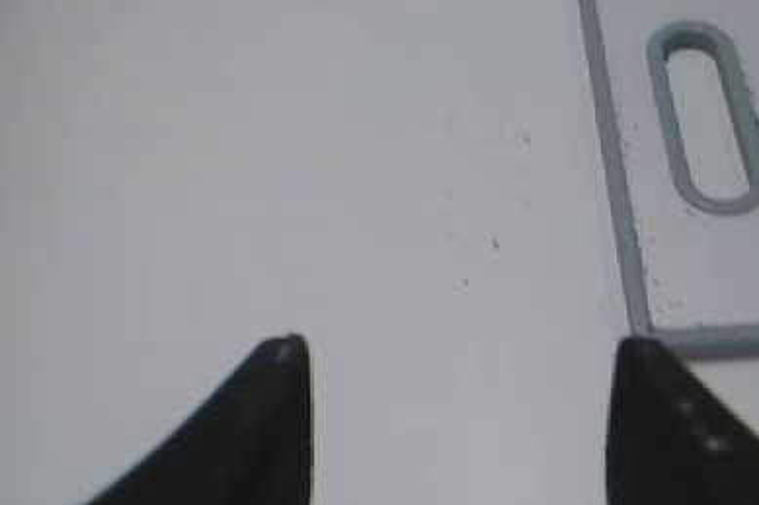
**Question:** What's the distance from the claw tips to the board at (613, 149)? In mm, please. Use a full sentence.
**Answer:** The straight-line distance between the gripper tips and the board at (613, 149) is 317 millimeters.

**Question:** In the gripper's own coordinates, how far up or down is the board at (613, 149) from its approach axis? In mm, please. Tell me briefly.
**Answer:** Move the gripper 74 millimeters down.

